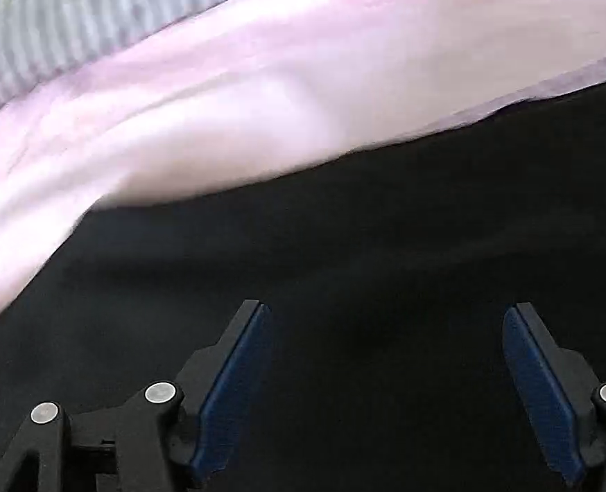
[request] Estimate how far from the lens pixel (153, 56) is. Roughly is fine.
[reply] 33 centimetres from the camera.
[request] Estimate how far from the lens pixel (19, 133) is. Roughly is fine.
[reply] 32 centimetres from the camera.
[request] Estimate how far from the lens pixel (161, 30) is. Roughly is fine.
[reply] 34 centimetres from the camera.
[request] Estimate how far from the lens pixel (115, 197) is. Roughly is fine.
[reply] 25 centimetres from the camera.
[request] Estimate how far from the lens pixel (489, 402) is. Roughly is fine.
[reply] 14 centimetres from the camera.
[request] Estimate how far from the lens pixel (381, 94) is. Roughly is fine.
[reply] 26 centimetres from the camera.
